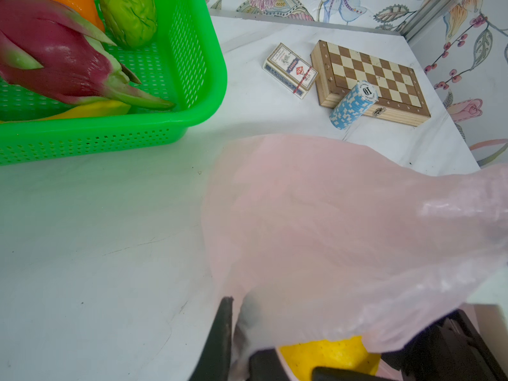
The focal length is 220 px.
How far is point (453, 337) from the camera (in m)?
0.145
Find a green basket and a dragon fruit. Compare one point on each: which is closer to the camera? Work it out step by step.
Green basket: at (66, 128), depth ≈ 16.2 cm
Dragon fruit: at (49, 56), depth ≈ 19.6 cm
Depths: 16.2 < 19.6
Closer to the camera: green basket
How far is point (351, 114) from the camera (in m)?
0.356
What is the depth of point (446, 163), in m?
0.446
